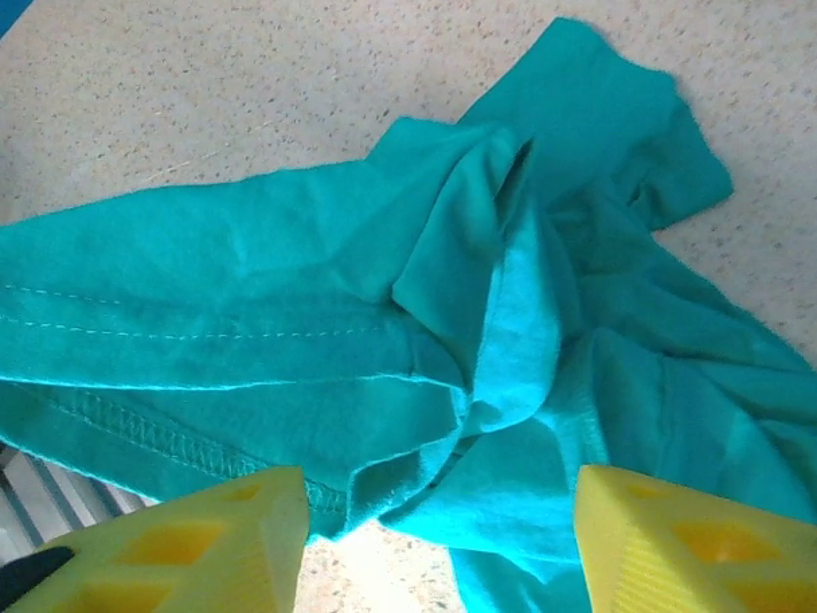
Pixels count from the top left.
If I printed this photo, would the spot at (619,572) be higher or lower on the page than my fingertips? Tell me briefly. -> The spot at (619,572) is lower in the photo.
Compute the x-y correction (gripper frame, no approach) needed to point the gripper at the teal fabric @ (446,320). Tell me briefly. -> Go 0.2 centimetres to the right and 2.0 centimetres up.
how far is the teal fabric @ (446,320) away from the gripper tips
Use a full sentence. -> The straight-line distance between the gripper tips and the teal fabric @ (446,320) is 3.3 centimetres.
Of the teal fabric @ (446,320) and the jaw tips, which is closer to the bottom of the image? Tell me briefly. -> The jaw tips are nearer the bottom of the image than the teal fabric @ (446,320).
